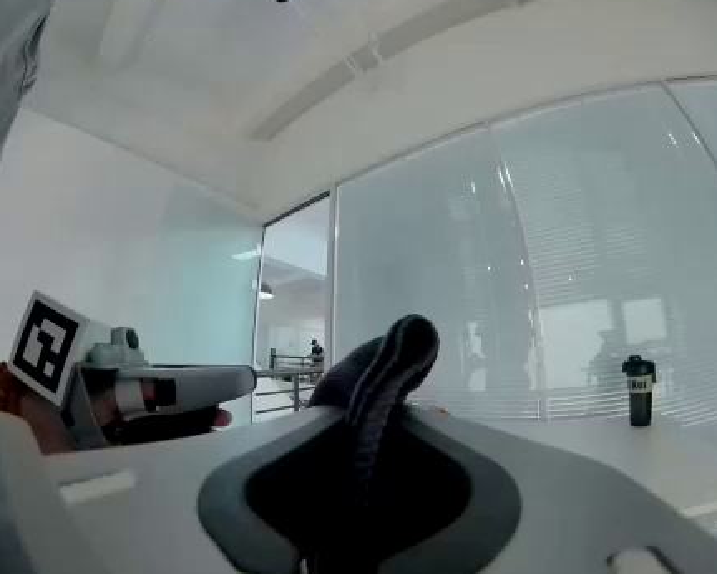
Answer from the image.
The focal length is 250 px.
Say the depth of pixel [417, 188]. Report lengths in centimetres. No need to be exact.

It's roughly 132 centimetres from the lens.

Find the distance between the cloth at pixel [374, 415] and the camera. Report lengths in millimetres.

Close to 86 millimetres.

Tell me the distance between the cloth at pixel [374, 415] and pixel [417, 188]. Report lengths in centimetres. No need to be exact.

roughly 141 centimetres

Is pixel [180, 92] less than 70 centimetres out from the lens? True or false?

False

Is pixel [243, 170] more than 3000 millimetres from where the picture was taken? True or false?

False

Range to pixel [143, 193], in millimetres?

Pixel [143, 193] sits about 1532 millimetres away.

